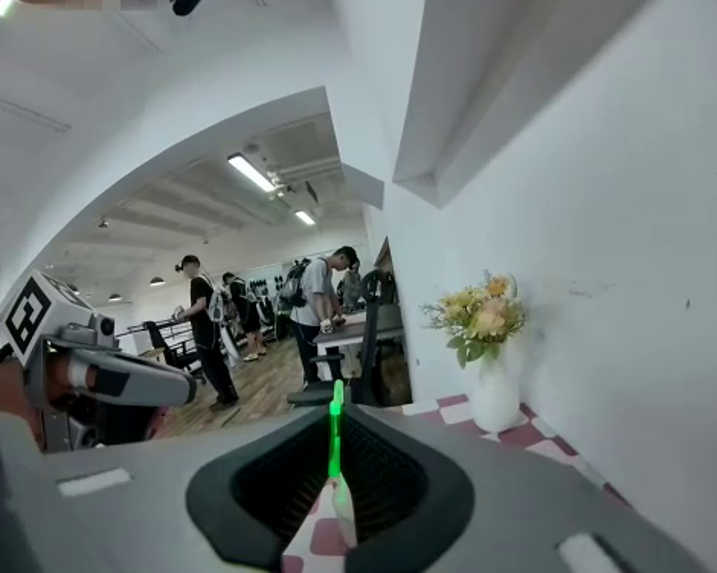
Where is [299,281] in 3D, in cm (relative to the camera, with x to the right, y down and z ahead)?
(-49.3, -4.7, 189.7)

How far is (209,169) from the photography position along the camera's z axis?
291.4cm

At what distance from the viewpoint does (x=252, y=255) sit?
4.30m

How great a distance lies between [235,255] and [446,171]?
4.51 metres

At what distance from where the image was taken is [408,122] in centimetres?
50.8

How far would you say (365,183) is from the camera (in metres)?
1.01

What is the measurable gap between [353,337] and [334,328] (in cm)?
25.3

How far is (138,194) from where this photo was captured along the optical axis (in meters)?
2.69

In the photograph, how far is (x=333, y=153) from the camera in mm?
3099

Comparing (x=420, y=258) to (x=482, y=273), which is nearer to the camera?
(x=482, y=273)

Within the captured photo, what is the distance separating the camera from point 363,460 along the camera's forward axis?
77 millimetres

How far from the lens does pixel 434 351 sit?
893mm

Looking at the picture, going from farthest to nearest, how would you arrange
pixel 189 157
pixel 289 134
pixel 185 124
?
1. pixel 289 134
2. pixel 189 157
3. pixel 185 124

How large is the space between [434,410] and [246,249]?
4.60 metres

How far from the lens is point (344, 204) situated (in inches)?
172.86

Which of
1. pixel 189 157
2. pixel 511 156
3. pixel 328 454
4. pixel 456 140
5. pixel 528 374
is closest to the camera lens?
pixel 328 454

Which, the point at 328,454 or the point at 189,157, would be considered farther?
the point at 189,157

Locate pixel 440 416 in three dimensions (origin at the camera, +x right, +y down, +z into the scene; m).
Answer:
(0.206, 0.321, 0.511)

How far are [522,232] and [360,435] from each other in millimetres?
499

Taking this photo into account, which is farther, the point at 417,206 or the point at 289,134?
the point at 289,134

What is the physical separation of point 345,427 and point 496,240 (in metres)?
0.58

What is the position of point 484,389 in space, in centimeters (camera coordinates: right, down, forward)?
(25.6, 20.5, 41.2)

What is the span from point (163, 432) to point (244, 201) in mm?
4017
